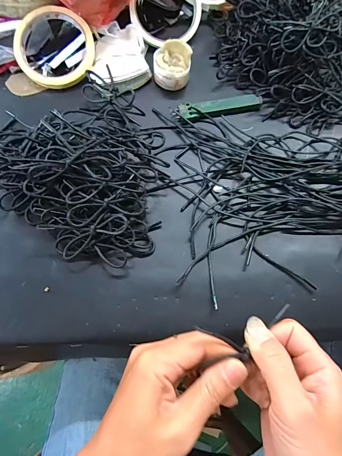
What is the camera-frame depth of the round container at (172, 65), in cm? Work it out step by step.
Edges: (172, 39), (172, 91)
Real size across the line of sight ≈ 6.3 cm
Size in the image = 91 - 39 = 52 px
Focal length ≈ 300 px
Depth = focal length · real size / size in the image = 300 · 6.3 / 52 = 36.3 cm
